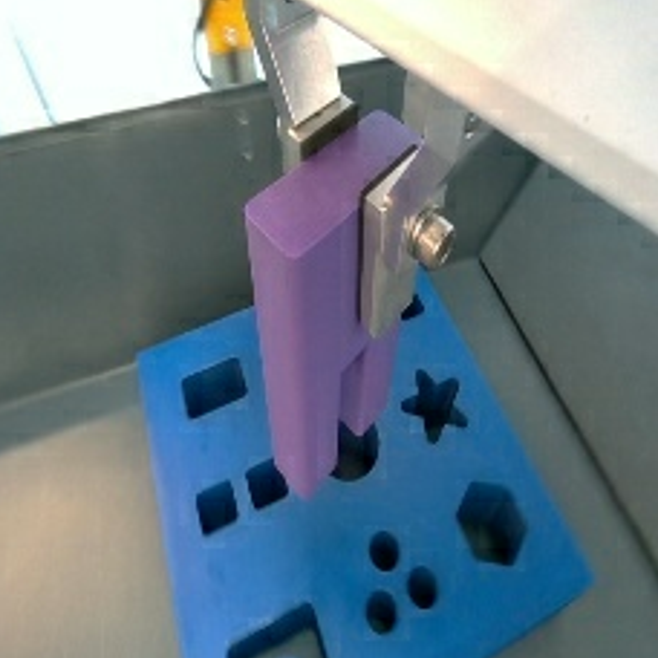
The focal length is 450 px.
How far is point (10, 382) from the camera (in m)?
0.36
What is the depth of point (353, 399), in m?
0.19
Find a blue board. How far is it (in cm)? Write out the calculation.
Pixel: (399, 578)
Edges: (166, 546), (538, 478)
Apparent size = sqrt((538 - 166)**2 + (546 - 478)**2) = 378 px
Real size ~ 23.4 cm
Distance = focal length * real size / apparent size = 450 * 23.4 / 378 = 27.9 cm
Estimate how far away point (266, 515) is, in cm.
27.6
